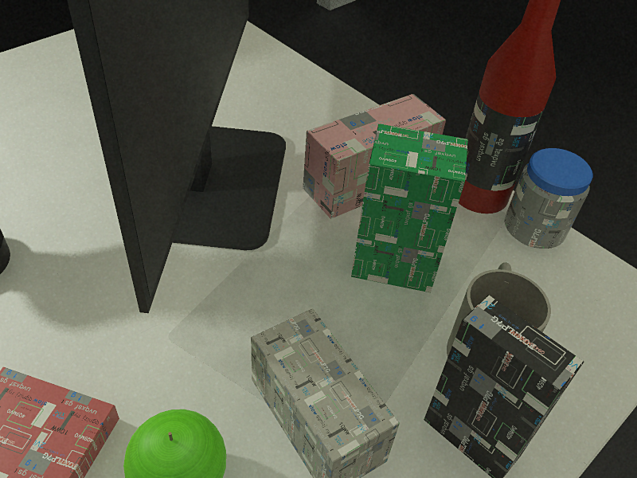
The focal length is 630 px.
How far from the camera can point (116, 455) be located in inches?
22.29

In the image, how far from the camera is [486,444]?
55.3cm

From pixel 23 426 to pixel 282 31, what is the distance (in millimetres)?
2029

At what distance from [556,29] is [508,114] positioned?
2049 millimetres

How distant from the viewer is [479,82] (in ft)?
7.209

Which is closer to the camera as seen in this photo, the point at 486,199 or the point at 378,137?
the point at 378,137

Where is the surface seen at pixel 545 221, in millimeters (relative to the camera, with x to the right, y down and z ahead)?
(264, -20, 738)

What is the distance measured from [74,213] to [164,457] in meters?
0.385

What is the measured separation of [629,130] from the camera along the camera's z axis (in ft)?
6.752

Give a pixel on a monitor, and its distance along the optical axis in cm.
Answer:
(167,126), 55.8 cm

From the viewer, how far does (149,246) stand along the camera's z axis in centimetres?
54.0

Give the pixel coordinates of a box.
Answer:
(498,386)

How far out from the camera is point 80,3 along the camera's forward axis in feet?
1.163

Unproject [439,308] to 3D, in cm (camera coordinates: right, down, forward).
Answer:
(13.5, 7.7, 70.3)

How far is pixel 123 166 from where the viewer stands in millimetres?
453

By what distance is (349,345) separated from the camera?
0.662 meters

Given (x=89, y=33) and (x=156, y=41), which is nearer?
(x=89, y=33)

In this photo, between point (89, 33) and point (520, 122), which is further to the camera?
point (520, 122)

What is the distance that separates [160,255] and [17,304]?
0.668ft
